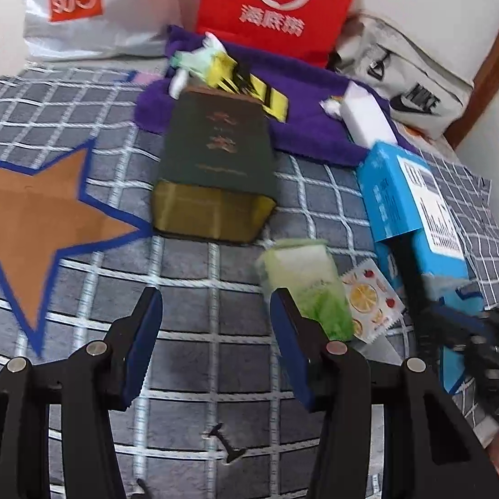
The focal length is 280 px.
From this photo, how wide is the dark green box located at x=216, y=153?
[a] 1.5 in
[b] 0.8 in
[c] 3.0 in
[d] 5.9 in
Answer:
[c]
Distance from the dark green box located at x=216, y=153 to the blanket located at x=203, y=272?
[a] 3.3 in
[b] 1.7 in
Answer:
[a]
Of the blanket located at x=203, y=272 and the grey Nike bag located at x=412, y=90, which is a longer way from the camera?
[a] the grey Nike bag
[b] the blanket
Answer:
[a]
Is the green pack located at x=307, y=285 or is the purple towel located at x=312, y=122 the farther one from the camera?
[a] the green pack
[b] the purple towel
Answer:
[b]
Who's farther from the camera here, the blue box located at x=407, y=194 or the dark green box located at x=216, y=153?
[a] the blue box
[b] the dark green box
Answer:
[a]
